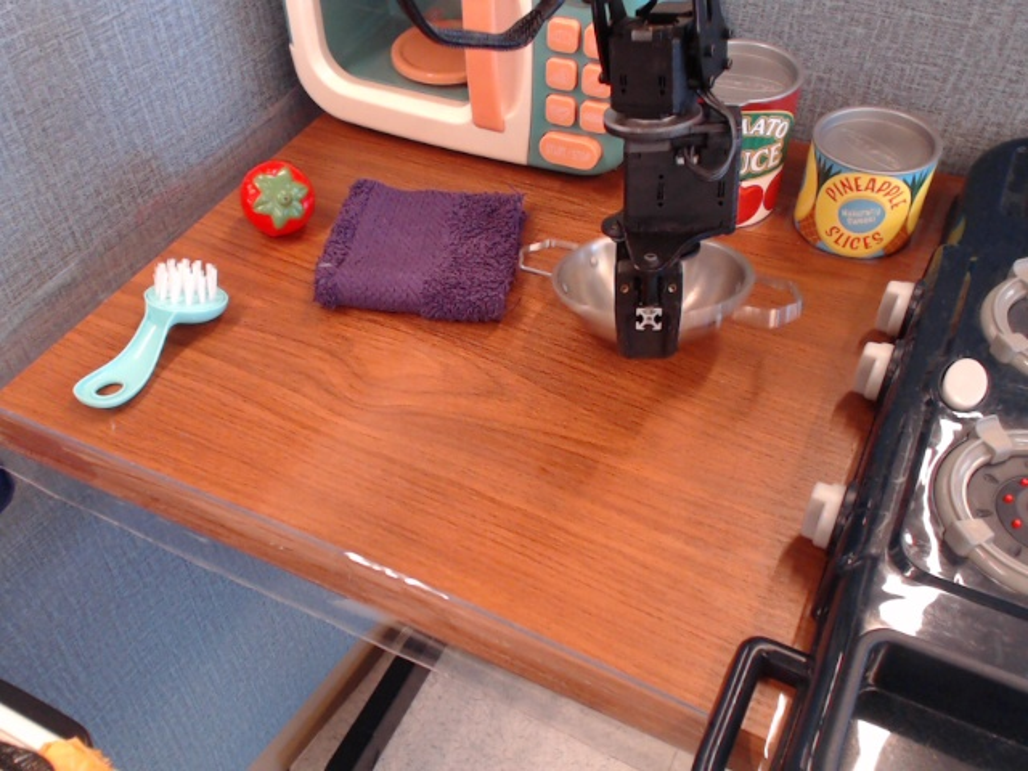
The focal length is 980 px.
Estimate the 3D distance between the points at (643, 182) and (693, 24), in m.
0.064
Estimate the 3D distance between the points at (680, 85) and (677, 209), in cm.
5.1
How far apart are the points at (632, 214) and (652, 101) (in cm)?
4.7
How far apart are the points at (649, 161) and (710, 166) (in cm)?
2.5
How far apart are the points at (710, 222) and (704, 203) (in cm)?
0.9
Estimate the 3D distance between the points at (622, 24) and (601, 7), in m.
0.011
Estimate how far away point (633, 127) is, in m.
0.389
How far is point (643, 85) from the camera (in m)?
0.388
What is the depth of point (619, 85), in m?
0.392
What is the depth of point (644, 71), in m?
0.385
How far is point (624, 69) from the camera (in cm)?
38.8
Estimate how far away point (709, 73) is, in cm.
38.9
